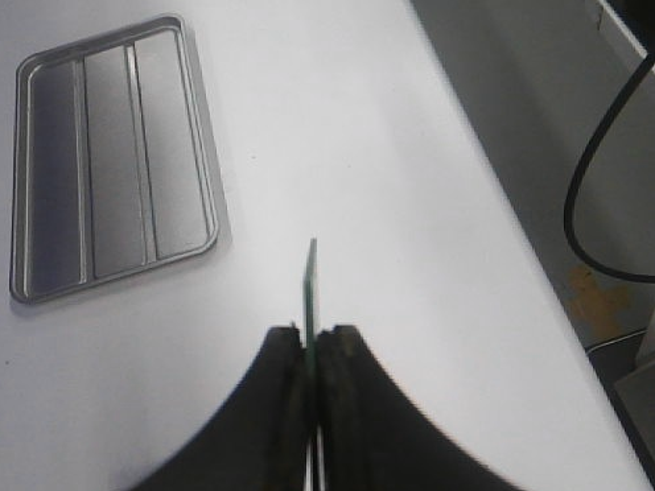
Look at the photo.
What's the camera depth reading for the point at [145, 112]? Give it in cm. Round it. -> The point at [145, 112] sits about 50 centimeters away.
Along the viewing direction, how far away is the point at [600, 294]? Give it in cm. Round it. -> Around 112 centimeters.
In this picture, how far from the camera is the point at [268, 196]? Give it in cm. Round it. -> I'd estimate 44 centimeters.
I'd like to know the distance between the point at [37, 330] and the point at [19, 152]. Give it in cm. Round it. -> Best guess: 15 centimeters.
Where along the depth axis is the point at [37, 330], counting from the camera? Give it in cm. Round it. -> It's roughly 42 centimeters from the lens.
